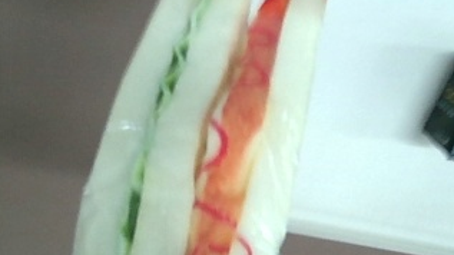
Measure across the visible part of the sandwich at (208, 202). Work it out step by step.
Actual span ≈ 4.8 cm
Edges: (88, 176), (287, 220)
Apparent span = sqrt((287 - 88)^2 + (220 - 176)^2) = 204 px
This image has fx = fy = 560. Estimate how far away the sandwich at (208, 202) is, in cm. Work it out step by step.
Depth = focal length * actual span / apparent span = 560 * 4.8 / 204 = 13.2 cm
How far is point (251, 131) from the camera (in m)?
0.136
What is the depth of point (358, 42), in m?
0.422
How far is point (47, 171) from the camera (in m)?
0.440
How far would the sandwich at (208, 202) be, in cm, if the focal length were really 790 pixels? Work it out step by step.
Depth = focal length * actual span / apparent span = 790 * 4.8 / 204 = 18.6 cm
